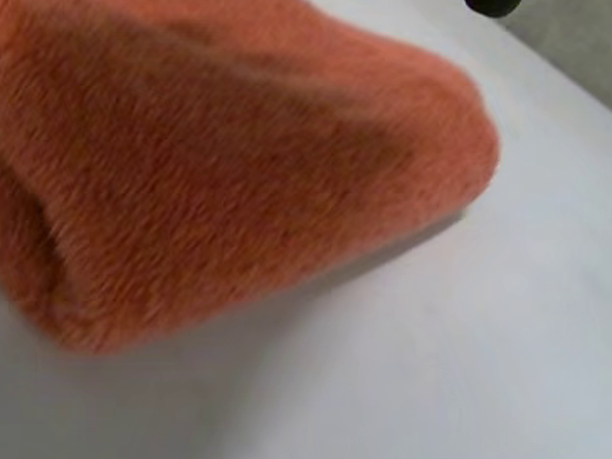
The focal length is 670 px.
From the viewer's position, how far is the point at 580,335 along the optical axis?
9.99 inches

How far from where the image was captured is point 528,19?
1.996 feet

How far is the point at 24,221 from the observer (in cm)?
13.9

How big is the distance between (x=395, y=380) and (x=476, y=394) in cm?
2.9

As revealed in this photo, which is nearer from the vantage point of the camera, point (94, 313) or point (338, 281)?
point (94, 313)

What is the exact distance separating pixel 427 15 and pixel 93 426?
433 millimetres

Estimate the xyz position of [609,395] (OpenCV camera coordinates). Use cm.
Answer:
(9.7, 5.3, 23.4)

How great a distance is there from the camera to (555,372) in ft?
0.745

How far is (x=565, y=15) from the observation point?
593 millimetres

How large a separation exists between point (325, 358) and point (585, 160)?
31.0cm

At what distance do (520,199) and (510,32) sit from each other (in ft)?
1.166

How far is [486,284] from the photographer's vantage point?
0.243 m

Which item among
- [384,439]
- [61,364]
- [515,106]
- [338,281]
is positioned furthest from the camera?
[515,106]

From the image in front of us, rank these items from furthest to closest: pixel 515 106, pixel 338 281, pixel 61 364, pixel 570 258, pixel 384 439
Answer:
pixel 515 106 > pixel 570 258 > pixel 338 281 > pixel 384 439 > pixel 61 364

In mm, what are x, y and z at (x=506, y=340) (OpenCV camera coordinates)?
(63, 34, 225)

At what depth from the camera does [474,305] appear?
0.753 ft

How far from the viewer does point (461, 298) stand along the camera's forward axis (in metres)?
0.227

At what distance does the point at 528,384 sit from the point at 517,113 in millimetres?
242

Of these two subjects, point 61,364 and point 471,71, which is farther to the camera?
point 471,71

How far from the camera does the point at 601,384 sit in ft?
0.777

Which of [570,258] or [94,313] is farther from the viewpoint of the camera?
[570,258]

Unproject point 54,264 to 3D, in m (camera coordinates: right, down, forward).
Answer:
(-0.054, 0.008, 0.137)

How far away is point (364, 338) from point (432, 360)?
0.023 m
